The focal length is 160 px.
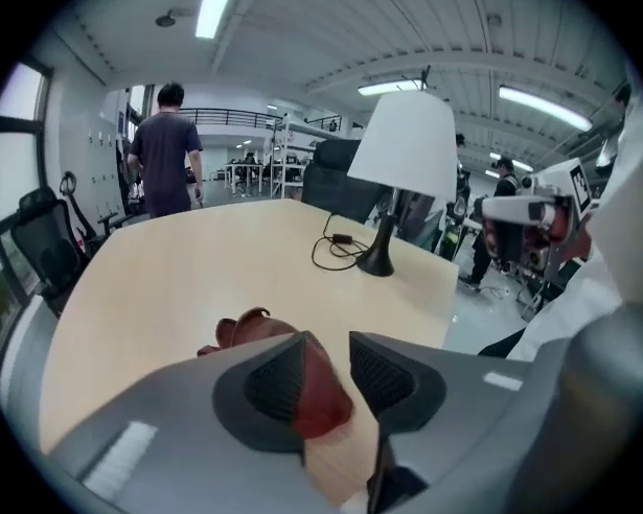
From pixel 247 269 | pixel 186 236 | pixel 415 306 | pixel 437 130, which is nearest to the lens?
pixel 437 130

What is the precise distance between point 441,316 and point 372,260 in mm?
188

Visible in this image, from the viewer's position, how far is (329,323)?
0.759 feet

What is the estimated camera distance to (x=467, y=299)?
1395 mm

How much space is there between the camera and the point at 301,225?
59.8 cm

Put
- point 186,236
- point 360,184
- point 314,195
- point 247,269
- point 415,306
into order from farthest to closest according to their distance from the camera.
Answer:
point 314,195 → point 360,184 → point 186,236 → point 247,269 → point 415,306

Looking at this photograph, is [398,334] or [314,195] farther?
[314,195]

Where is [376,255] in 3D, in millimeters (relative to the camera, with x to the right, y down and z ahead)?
(128, -4, 352)

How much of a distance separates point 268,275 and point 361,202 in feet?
1.971

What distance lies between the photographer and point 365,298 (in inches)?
11.20

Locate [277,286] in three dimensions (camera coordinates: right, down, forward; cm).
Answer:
(-8.4, 5.7, 29.2)

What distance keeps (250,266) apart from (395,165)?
33.9cm

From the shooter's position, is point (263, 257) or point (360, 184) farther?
point (360, 184)

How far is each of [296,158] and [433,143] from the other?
3514mm

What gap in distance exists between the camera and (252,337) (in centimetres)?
13.0

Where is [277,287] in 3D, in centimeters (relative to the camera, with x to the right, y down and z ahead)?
(-8.3, 5.8, 28.9)

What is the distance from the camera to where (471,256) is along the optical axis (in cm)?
254.6

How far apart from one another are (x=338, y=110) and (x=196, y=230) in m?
4.578

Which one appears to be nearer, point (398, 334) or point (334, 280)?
point (398, 334)

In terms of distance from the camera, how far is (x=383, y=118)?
0.656 feet

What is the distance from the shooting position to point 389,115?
190 mm

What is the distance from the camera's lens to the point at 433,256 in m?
0.477

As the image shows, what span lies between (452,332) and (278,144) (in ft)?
12.836
